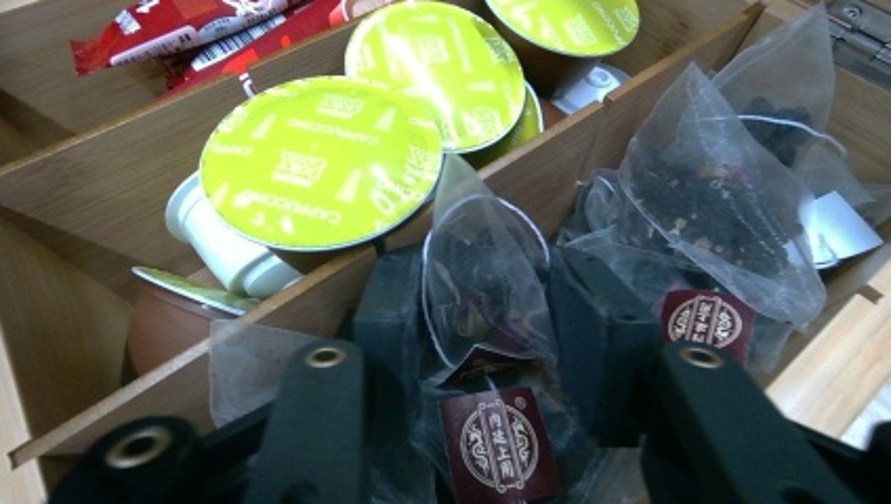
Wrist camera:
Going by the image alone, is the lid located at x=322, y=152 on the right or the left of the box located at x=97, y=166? right
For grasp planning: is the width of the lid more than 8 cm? no
